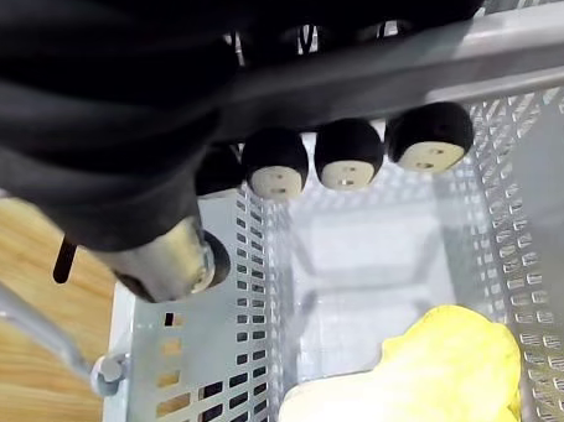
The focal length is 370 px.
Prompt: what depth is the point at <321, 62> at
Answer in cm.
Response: 7.8 centimeters

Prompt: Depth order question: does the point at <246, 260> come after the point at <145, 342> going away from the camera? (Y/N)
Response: Y

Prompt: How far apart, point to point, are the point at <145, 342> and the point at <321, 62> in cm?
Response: 17.1 centimeters

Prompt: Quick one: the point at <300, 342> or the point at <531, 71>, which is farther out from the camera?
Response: the point at <300, 342>

